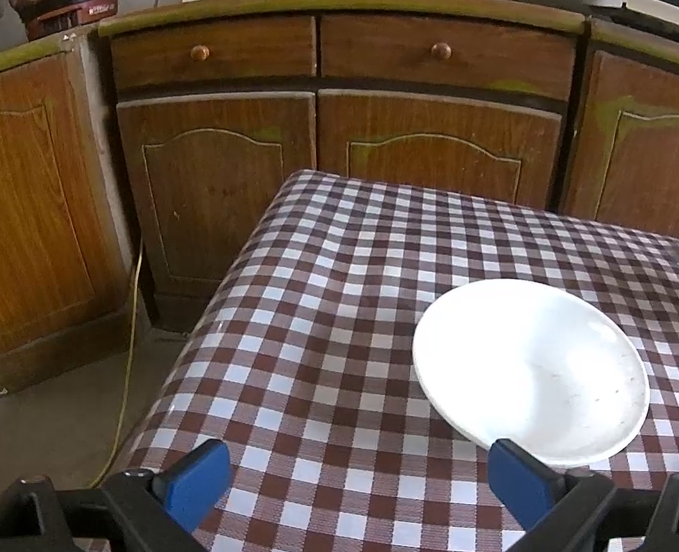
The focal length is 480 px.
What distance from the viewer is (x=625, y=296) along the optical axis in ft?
1.299

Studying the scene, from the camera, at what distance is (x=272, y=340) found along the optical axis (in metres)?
0.339

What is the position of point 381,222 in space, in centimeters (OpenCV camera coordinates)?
(4.4, -5.7, 49.6)

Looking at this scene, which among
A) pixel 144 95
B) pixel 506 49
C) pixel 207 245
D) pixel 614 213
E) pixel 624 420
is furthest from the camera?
pixel 207 245

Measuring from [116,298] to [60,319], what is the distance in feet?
0.428

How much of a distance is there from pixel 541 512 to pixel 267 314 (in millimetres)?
285

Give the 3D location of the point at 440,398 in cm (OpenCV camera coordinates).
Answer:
(5.3, 6.4, 24.2)

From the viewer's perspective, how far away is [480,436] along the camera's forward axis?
220 mm

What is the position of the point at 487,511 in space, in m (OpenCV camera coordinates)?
(0.083, 0.130, 0.234)

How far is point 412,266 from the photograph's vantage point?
429 millimetres

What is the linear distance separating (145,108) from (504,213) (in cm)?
60.2

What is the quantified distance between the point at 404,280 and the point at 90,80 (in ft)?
2.219

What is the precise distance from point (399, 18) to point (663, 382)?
0.554m

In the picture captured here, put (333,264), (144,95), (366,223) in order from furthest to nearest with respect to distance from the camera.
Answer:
(144,95) > (366,223) > (333,264)

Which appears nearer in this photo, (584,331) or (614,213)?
(584,331)

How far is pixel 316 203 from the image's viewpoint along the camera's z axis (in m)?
0.516

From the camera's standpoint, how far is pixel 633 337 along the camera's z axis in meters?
0.349

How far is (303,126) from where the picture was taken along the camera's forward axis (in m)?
0.709

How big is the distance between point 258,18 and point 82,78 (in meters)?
0.326

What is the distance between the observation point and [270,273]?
1.319 ft

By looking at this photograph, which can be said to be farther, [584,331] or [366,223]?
[366,223]

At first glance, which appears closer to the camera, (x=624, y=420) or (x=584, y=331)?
(x=624, y=420)

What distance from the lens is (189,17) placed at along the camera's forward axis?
638mm
